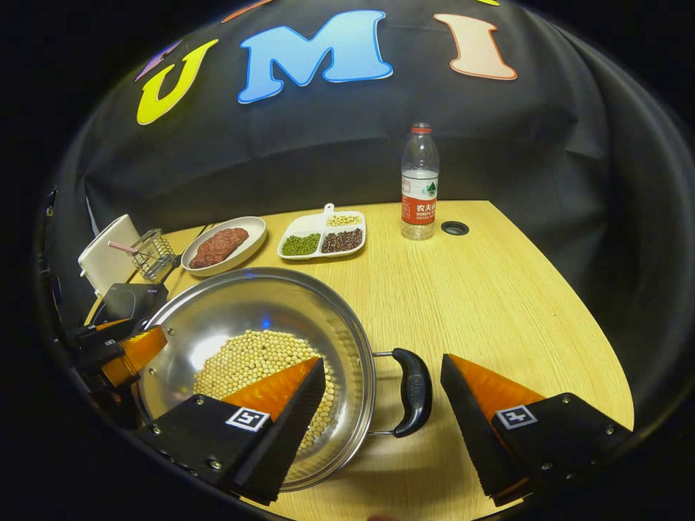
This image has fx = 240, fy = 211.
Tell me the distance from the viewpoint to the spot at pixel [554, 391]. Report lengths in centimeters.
approximately 12.9 centimeters
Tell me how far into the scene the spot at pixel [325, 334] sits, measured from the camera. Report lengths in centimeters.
approximately 22.1 centimeters
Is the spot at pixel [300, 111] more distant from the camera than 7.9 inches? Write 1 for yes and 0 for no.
1
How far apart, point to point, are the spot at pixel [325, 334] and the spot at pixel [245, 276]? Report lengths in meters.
approximately 0.123 meters
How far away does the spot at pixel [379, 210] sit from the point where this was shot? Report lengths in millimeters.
approximately 531 millimeters
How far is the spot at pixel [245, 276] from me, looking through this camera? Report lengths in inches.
approximately 10.3 inches
